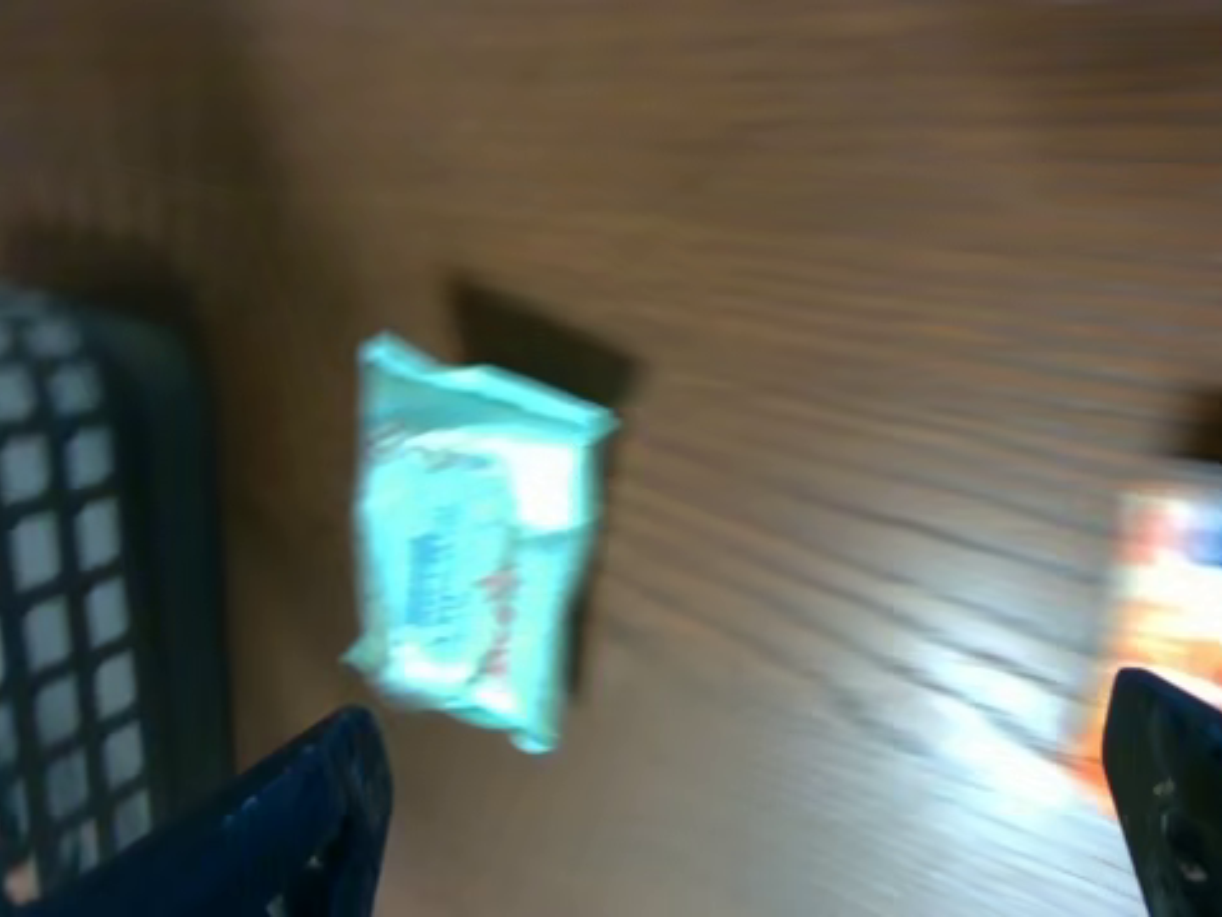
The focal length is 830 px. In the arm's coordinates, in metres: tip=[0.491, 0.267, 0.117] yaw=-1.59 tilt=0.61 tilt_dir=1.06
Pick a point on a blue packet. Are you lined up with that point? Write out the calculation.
Blue packet: pixel (479, 457)
Where the gripper would land, going straight down: (996, 535)
Offset right in the image: about -0.139 m
Offset up in the image: about 0.011 m
Image right, in the arm's axes = (cos(yaw), sin(yaw)) = (cos(-1.59), sin(-1.59)) = (-0.019, -1.000)
Image up, in the arm's axes = (-sin(yaw), cos(yaw)) = (1.000, -0.019)
Move = offset right * image right + offset up * image up = -0.139 * (-0.019, -1.000) + 0.011 * (1.000, -0.019) = (0.014, 0.139) m
New position = tip + move = (0.491, 0.267) + (0.014, 0.139) = (0.505, 0.406) m
Length of the move = sqrt(0.014^2 + 0.139^2) = 0.140 m
Lined up (within 0.02 m)? 0.140 >= 0.02, so no
